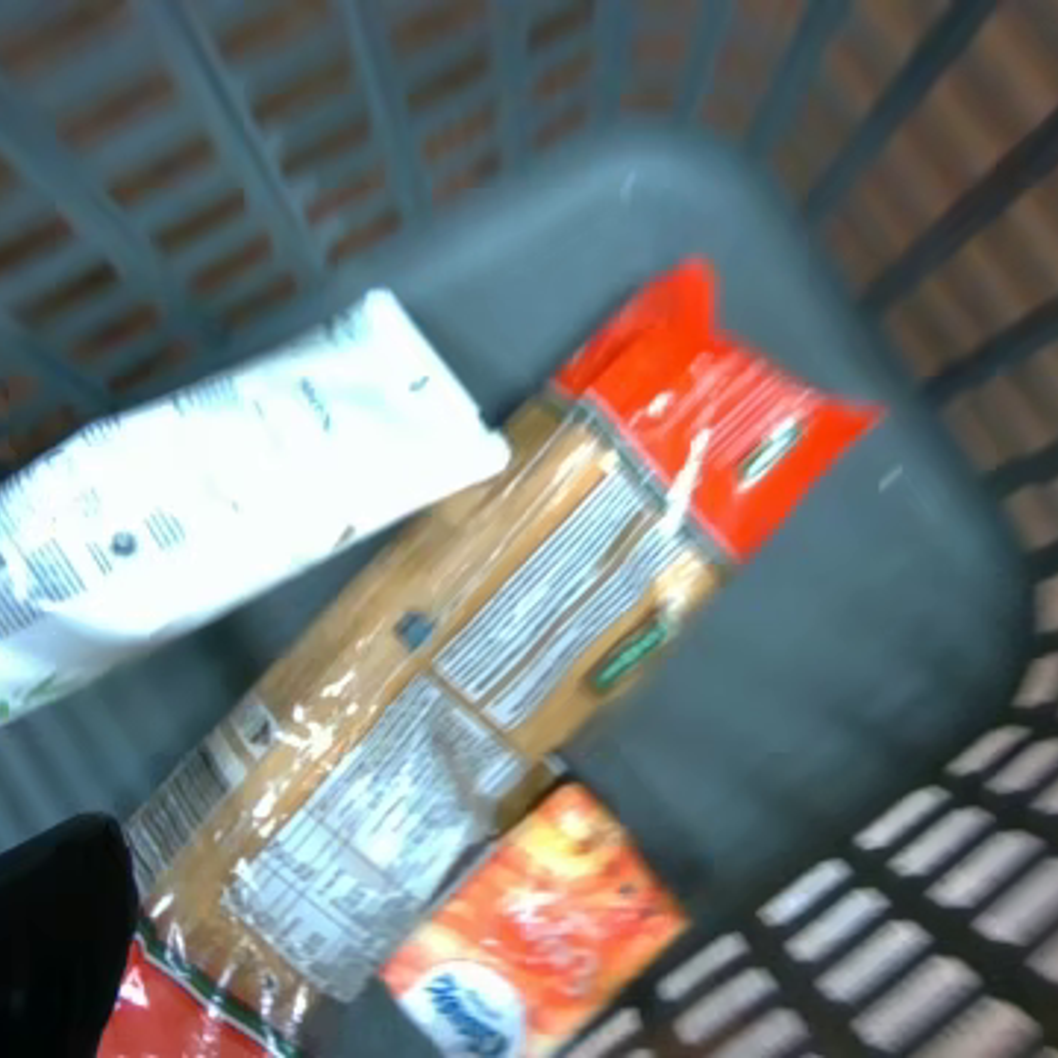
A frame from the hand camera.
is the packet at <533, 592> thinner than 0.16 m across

yes

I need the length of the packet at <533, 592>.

0.227 m

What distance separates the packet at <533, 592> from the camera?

0.265 m

